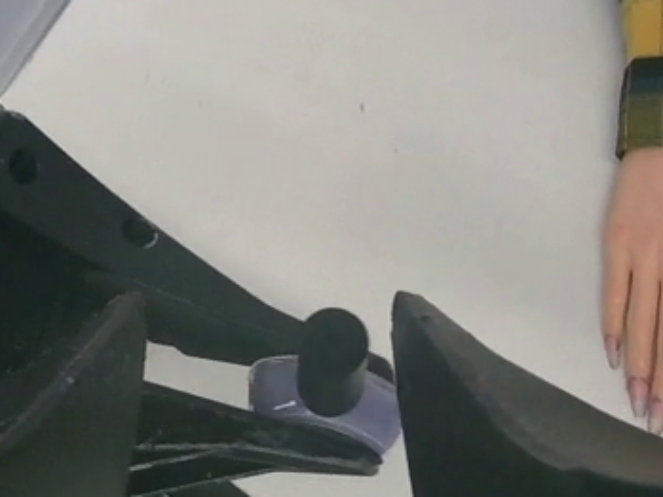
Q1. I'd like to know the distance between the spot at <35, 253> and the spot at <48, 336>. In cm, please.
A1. ~2.0 cm

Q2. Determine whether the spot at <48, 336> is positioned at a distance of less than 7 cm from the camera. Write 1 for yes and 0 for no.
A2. 0

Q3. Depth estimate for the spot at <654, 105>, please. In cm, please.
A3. ~45.6 cm

